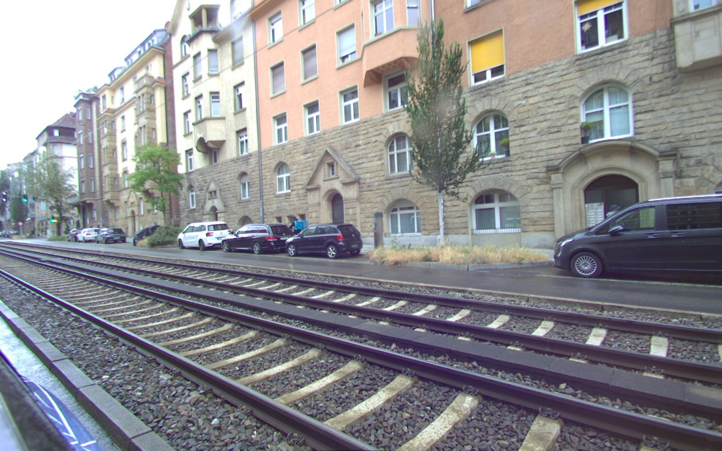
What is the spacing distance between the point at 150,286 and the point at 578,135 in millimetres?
14657

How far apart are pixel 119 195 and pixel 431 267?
4516 centimetres

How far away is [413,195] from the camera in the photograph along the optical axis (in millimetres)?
18170

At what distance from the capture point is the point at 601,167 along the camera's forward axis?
1315 centimetres

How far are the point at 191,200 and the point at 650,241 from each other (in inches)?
1322

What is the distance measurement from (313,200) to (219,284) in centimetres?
1357

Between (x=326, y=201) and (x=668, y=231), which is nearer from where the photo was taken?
(x=668, y=231)

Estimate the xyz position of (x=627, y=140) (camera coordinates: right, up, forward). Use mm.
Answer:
(8923, 2665, 12311)

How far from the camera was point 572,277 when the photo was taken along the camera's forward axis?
9446 mm

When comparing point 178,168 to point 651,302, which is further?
point 178,168

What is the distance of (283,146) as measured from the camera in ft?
80.7

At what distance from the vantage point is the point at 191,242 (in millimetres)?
22946

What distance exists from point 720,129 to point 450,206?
895cm

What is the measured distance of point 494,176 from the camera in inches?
612

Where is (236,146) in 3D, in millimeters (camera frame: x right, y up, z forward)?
(-8977, 5710, 28367)

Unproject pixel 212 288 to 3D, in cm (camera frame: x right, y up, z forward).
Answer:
(-358, -157, 940)

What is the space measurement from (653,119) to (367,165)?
11901 millimetres

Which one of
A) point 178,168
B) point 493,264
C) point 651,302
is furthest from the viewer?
point 178,168

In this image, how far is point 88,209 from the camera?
53.3m

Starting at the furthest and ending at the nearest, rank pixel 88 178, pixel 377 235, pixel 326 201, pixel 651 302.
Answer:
pixel 88 178, pixel 326 201, pixel 377 235, pixel 651 302

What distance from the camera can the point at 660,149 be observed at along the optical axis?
11863mm

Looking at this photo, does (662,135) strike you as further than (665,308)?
Yes

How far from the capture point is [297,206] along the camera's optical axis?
23797mm
